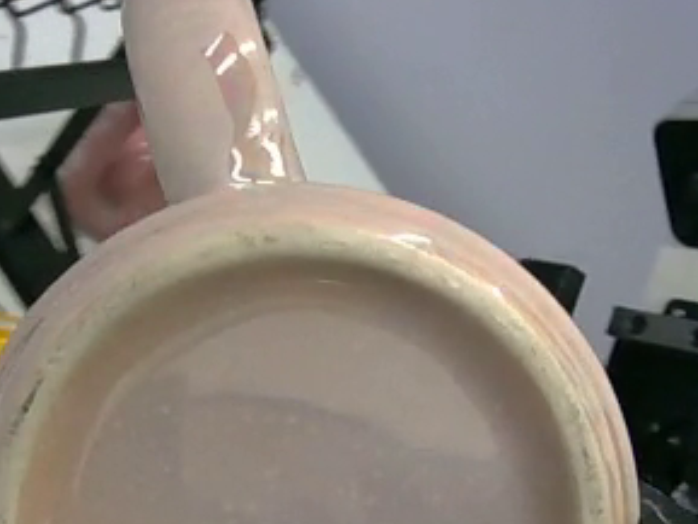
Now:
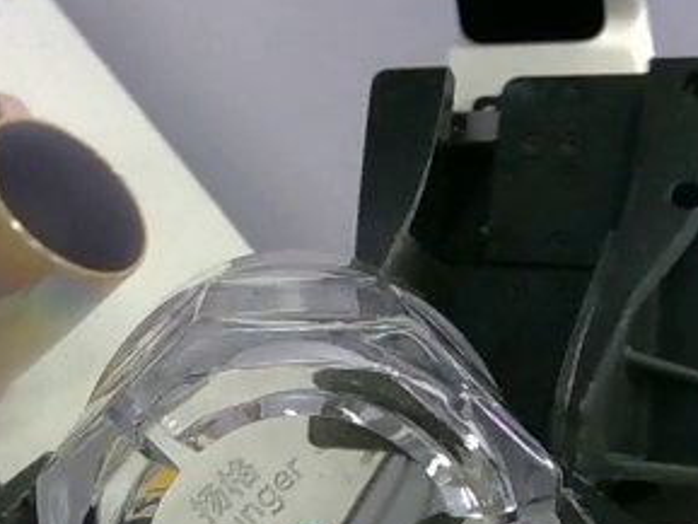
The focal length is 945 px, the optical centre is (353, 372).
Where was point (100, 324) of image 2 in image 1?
hidden
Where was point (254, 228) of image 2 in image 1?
hidden
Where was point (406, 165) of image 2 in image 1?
hidden
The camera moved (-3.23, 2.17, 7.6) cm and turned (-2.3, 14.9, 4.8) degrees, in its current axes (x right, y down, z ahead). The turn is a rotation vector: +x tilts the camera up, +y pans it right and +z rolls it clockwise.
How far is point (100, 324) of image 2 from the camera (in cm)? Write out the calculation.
Match in image 1: hidden, so can't triangulate
Depth by eye ≈ 56.9 cm
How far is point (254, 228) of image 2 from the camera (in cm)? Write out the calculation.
Match in image 1: hidden, so can't triangulate
Depth by eye ≈ 80.4 cm
